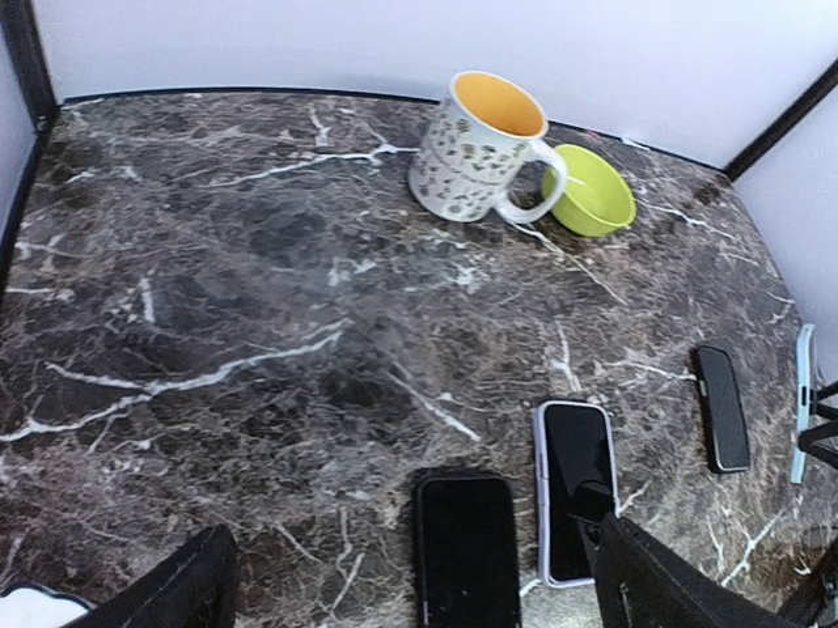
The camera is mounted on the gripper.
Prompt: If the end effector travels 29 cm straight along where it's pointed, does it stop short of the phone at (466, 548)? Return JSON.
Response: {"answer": false}

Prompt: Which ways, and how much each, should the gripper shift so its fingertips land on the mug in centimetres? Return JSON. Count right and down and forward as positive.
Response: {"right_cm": 5.5, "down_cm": -8.6, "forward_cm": 28.1}

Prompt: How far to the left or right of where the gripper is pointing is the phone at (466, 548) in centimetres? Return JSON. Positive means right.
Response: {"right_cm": 3.7}

